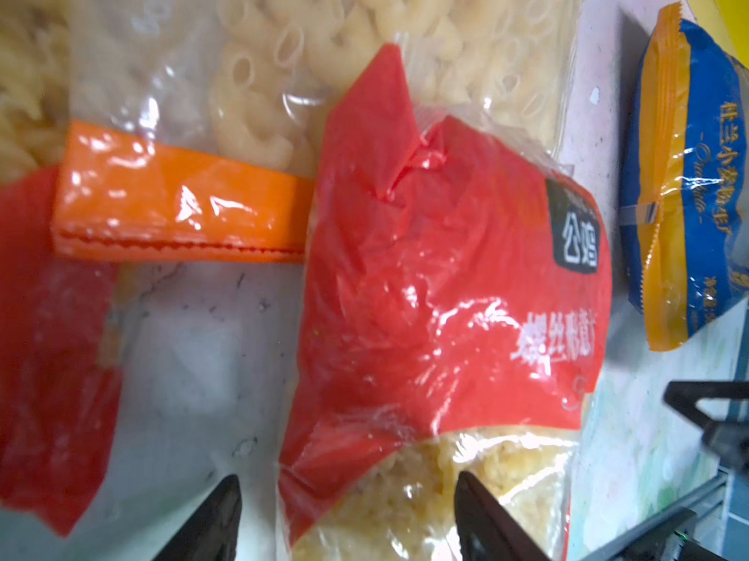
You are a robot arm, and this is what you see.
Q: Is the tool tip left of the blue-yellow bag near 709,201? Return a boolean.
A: True
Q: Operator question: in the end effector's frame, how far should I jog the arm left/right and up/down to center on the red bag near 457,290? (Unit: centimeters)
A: 2.9 cm to the right, 5.5 cm up
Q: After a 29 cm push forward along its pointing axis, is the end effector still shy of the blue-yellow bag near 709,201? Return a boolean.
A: False
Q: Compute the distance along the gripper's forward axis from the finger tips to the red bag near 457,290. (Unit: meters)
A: ~0.010 m
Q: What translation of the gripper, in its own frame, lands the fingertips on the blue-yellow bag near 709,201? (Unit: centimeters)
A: 21.8 cm to the right, 5.4 cm up, 13.0 cm forward
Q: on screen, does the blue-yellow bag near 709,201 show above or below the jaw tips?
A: Above
